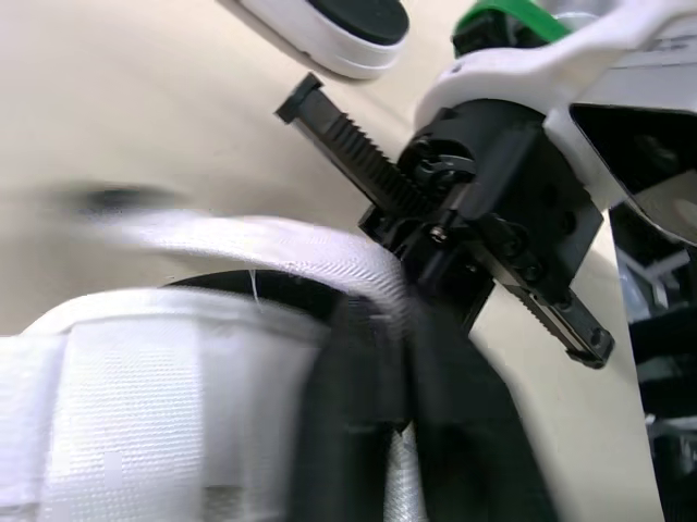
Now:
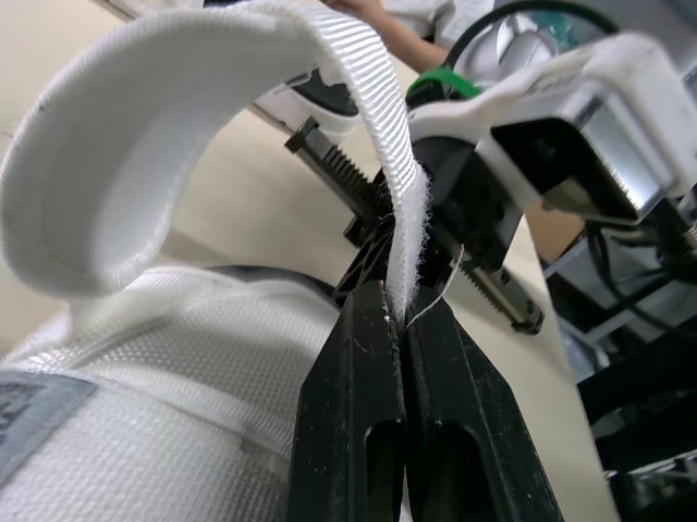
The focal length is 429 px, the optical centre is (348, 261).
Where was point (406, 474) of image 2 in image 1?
on the gripper
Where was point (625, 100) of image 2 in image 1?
out of view
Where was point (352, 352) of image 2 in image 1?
on the gripper
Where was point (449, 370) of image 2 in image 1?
on the gripper
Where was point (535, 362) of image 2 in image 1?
hidden
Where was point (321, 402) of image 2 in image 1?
on the gripper
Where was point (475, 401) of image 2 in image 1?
on the gripper
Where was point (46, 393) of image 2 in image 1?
out of view
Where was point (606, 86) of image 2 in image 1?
out of view
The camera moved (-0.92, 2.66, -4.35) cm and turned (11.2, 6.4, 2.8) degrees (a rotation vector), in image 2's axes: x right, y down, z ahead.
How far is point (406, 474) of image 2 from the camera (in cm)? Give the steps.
Same point in image 1: it moves with the camera, so can't triangulate
Depth by eye ≈ 6.5 cm
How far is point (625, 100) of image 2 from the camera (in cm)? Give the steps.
Same point in image 1: out of view, so can't triangulate
Depth by eye ≈ 10.4 cm
